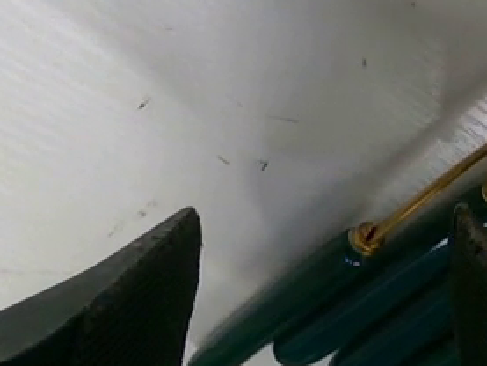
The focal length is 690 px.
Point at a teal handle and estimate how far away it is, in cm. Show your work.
Position in the image: (334, 266)
Endpoints: (258, 293), (285, 328)
Span in pixels = √((285 − 258)² + (328 − 293)²) = 44 px
Actual span ≈ 1.2 cm
Depth = focal length × actual span / span in pixels = 690 × 1.2 / 44 = 18.8 cm
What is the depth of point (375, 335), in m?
0.19
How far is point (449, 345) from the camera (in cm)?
19.3
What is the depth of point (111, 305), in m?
0.09
